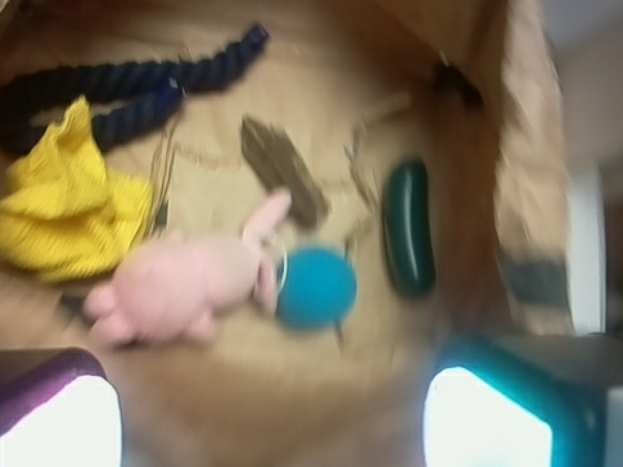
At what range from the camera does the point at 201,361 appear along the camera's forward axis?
0.668 feet

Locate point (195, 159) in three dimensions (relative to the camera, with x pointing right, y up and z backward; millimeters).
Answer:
(-62, 40, -223)

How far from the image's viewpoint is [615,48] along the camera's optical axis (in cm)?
23.6

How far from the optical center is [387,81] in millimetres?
257

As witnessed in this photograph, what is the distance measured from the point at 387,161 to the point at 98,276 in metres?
0.168

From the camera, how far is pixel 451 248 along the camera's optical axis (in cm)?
23.3

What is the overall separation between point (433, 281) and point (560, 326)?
0.092 meters

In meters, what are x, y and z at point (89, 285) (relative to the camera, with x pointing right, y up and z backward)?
(-0.100, -0.024, -0.181)

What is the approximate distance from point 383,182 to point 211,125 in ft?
0.337

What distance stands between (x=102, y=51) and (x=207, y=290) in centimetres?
14.2

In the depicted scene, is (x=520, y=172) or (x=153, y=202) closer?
(x=520, y=172)

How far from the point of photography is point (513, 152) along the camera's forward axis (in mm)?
151

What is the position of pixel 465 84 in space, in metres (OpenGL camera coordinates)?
(0.085, 0.082, -0.239)

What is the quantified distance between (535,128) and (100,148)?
0.189 metres

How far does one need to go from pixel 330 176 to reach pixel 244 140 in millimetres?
52

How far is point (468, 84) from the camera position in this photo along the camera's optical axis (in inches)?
9.28

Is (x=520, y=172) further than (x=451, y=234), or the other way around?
(x=451, y=234)

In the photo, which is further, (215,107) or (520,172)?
(215,107)

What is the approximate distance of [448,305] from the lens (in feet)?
0.758

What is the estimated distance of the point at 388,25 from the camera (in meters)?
0.244

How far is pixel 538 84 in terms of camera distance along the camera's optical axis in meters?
0.152
